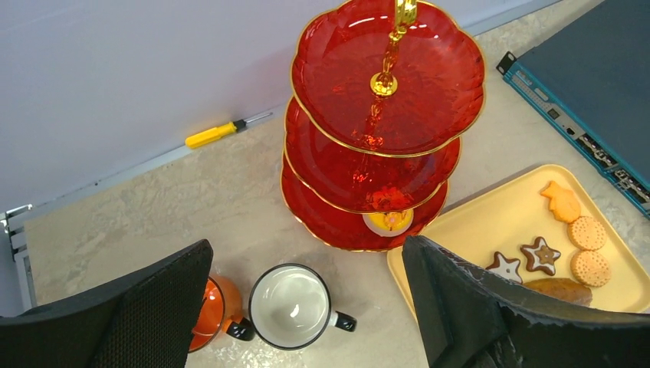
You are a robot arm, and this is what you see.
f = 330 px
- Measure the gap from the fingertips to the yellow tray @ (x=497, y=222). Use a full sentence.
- Measured at the fingertips, my distance to the yellow tray @ (x=497, y=222) is 40.6 cm.
